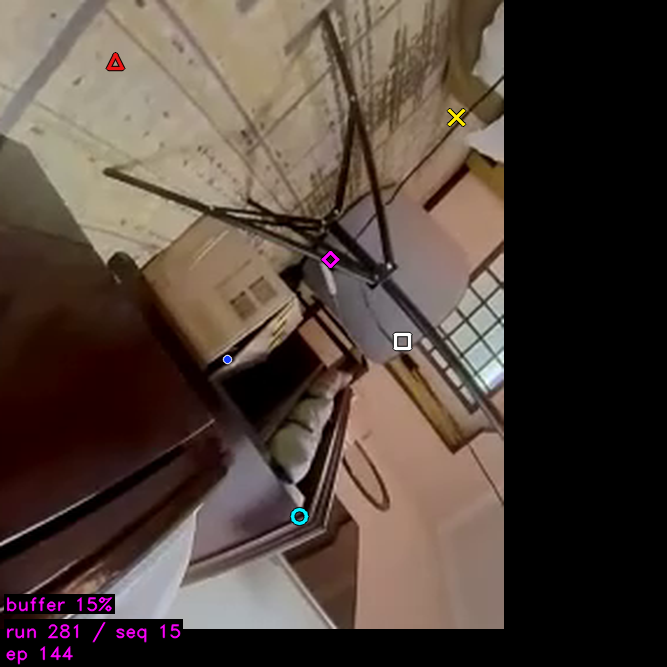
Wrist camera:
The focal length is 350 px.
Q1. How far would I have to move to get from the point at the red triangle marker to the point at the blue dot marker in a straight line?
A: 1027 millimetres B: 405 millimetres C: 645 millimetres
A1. C

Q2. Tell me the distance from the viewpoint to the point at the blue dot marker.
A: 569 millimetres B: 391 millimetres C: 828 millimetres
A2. C

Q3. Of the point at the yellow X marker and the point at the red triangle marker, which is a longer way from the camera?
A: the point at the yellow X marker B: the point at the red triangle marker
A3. A

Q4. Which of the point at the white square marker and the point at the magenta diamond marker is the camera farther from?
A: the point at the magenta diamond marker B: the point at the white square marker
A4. B

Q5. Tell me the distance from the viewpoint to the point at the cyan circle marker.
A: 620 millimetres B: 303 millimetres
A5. A

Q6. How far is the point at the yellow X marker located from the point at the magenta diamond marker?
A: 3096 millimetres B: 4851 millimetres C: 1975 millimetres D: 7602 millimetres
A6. C

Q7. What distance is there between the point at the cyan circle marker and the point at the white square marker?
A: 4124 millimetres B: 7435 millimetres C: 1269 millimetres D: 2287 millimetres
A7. C

